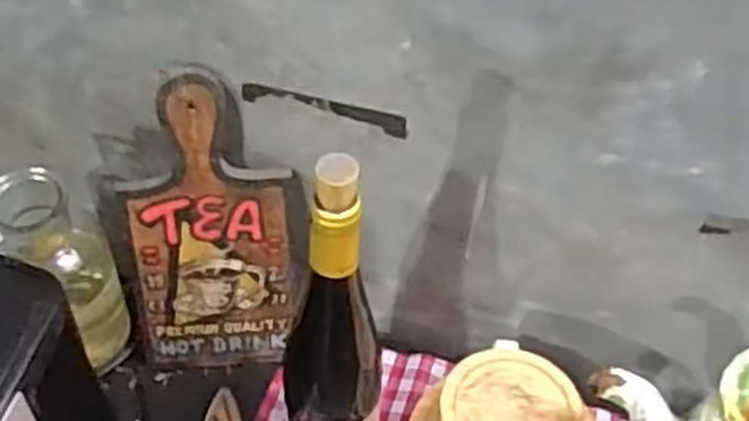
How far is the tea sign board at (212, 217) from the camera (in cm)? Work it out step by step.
Edges: (199, 70), (229, 367)
Real size ≈ 24.6 cm
Apparent size = √((229 - 199)² + (367 - 70)²) = 299 px
Focal length ≈ 900 px
Depth = focal length × real size / apparent size = 900 × 24.6 / 299 = 74.0 cm
